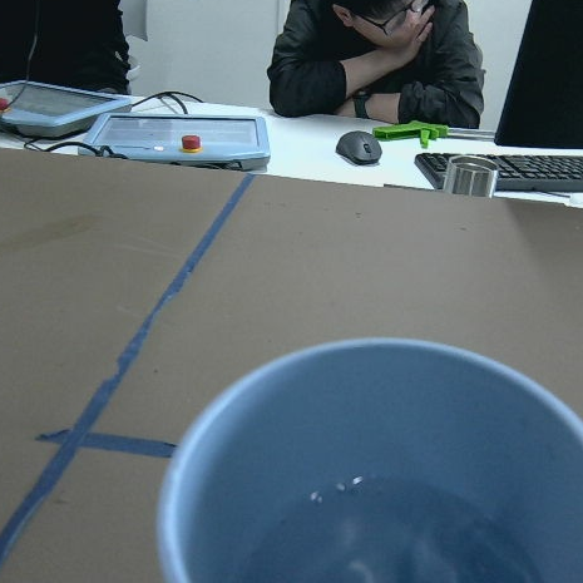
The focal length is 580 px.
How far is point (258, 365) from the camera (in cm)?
35.2
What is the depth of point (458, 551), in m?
0.20
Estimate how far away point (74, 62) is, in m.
1.53
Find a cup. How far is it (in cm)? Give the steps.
Location: (472, 176)
Endpoints: (445, 173), (496, 178)
Size in pixels = sqrt((496 - 445)^2 + (178 - 173)^2) = 51 px
True size ≈ 5.7 cm
Distance from the camera = focal length * true size / size in pixels = 580 * 5.7 / 51 = 64.8 cm
